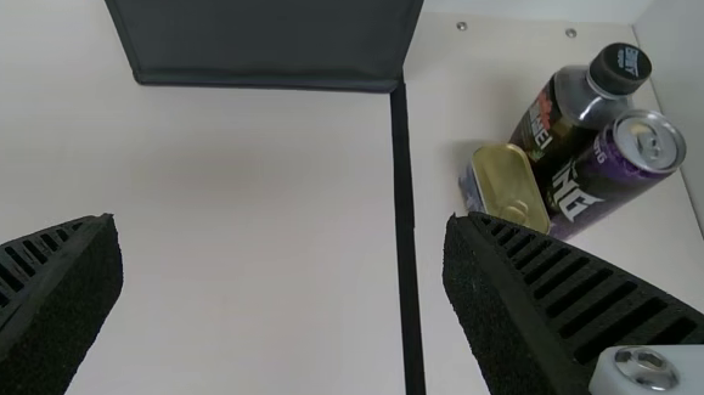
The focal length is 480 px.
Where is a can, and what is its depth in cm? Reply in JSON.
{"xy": [638, 148], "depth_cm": 34.9}
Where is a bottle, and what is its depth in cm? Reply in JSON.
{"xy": [585, 96], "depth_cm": 38.7}
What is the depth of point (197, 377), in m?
0.404
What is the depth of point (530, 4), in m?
0.586
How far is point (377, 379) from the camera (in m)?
0.412
